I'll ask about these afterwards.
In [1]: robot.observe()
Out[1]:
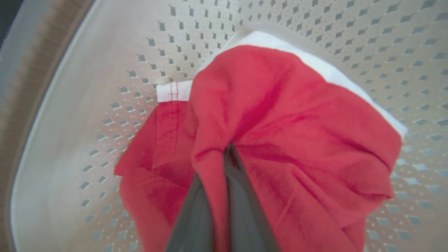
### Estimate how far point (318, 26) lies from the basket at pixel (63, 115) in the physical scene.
7.4 inches

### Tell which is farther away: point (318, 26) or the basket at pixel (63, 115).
point (318, 26)

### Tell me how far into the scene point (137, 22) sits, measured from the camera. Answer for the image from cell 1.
3.9 inches

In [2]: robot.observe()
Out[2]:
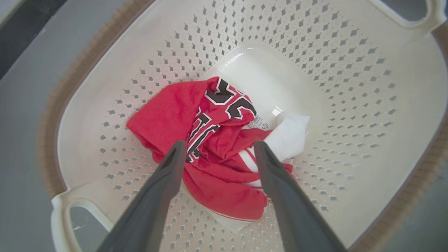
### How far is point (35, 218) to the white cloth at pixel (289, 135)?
16.0 inches

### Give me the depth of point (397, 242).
9.4 inches

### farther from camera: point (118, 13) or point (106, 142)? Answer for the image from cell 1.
point (106, 142)

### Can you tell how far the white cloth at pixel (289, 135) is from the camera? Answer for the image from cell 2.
8.4 inches

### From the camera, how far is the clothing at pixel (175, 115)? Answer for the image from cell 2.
7.9 inches

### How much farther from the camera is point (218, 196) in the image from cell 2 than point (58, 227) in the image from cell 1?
3.0 inches

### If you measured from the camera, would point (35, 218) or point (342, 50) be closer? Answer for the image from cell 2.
point (342, 50)

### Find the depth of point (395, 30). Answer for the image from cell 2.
5.2 inches

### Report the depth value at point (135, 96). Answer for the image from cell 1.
5.4 inches

